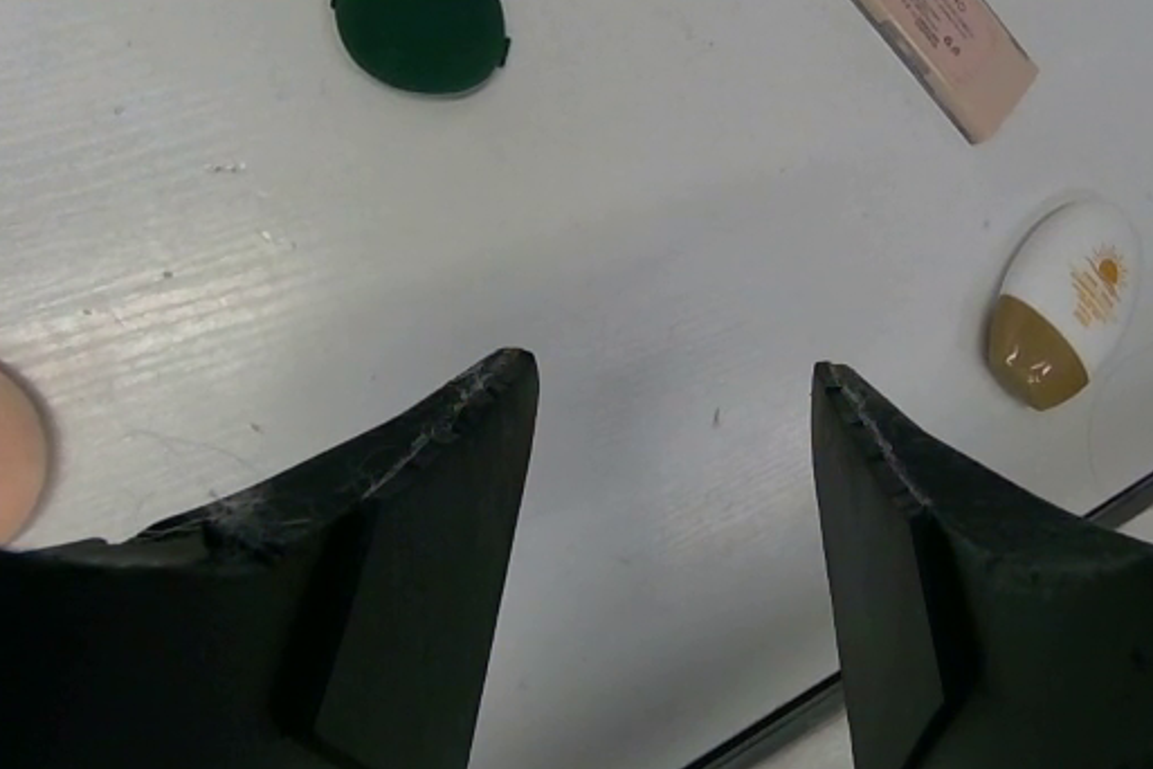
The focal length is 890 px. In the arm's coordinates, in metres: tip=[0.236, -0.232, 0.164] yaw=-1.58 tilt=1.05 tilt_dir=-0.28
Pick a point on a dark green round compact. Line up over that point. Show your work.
Dark green round compact: at (416, 7)
Going straight down, the gripper lands at: (487, 375)
Error right in the image ~ -0.028 m
Error up in the image ~ 0.116 m
Image right, in the arm's axes = (cos(yaw), sin(yaw)) = (cos(-1.58), sin(-1.58)) = (-0.009, -1.000)
Image up, in the arm's axes = (-sin(yaw), cos(yaw)) = (1.000, -0.009)
Move = error right * image right + error up * image up = -0.028 * (-0.009, -1.000) + 0.116 * (1.000, -0.009) = (0.116, 0.027) m
Target = tip + move = (0.236, -0.232) + (0.116, 0.027) = (0.352, -0.205) m
Distance to move = sqrt(0.116**2 + 0.027**2) = 0.119 m
Lined up already (within 0.02 m)? 0.119 >= 0.02, so no
